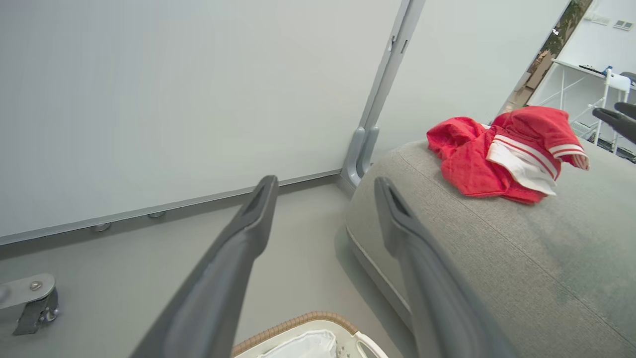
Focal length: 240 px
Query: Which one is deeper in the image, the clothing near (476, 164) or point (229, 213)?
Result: point (229, 213)
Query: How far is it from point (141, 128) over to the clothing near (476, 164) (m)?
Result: 0.573 m
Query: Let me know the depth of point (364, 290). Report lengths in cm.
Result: 57.5 cm
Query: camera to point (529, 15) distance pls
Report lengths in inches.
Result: 35.2 in
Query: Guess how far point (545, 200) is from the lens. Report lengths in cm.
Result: 37.7 cm
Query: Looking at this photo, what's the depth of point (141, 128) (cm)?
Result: 43.0 cm
